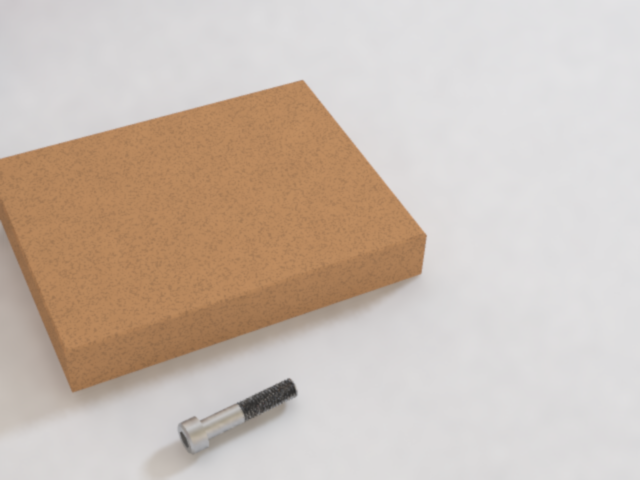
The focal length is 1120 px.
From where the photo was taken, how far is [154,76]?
570 millimetres

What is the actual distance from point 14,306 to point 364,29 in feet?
0.84

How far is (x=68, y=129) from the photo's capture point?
53.7 cm

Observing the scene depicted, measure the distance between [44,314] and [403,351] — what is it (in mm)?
141

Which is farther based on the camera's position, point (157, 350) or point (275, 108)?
point (275, 108)

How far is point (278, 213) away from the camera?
0.46 meters

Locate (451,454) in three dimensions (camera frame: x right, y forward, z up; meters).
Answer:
(0.048, 0.409, -0.079)

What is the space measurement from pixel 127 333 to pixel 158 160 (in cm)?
9.9

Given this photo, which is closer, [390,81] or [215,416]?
[215,416]

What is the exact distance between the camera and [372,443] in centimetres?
41.1

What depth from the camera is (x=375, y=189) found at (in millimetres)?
476

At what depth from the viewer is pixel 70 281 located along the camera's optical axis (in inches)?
16.97

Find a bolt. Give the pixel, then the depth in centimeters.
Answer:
[233,416], 40.6 centimeters

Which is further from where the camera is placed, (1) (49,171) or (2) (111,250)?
(1) (49,171)

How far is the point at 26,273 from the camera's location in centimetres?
45.0

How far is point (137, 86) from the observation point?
56.3 centimetres

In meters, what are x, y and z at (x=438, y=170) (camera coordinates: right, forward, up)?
(0.056, 0.524, 0.033)

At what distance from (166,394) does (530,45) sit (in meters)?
0.30
